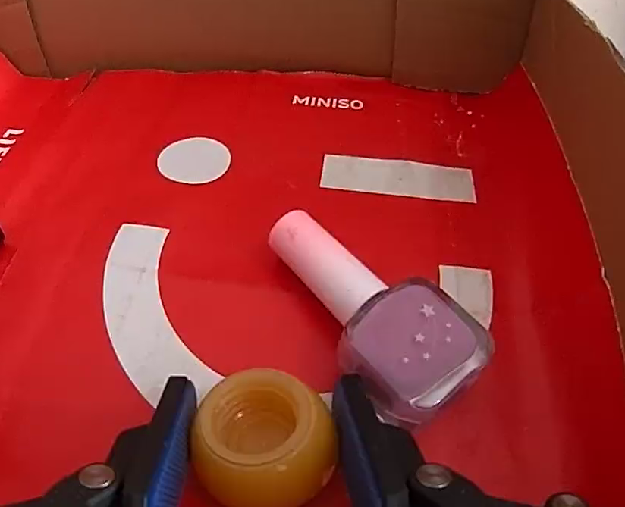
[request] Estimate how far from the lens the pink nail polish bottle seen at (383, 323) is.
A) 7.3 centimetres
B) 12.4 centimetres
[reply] B
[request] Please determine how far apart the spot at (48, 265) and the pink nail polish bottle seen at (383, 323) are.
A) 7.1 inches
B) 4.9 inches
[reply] B
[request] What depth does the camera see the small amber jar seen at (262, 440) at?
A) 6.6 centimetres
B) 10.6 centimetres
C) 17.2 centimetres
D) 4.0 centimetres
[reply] B
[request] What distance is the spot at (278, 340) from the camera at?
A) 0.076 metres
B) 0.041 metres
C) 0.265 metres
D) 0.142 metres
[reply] D
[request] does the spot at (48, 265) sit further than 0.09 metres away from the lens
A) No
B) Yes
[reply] B
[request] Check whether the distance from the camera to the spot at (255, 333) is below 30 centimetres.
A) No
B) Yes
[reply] B
